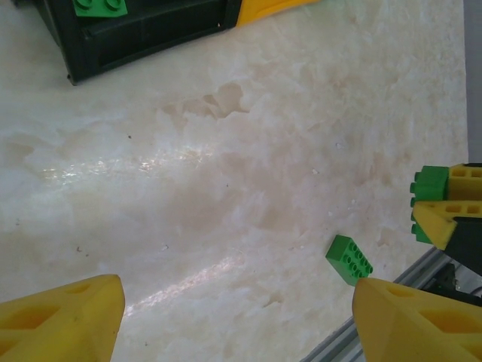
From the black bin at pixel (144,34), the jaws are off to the right as seen in the photo.
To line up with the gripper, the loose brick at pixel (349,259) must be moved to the left in this image.
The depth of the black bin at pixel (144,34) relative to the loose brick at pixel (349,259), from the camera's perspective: closer.
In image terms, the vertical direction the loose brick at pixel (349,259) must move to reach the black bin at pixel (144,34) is up.
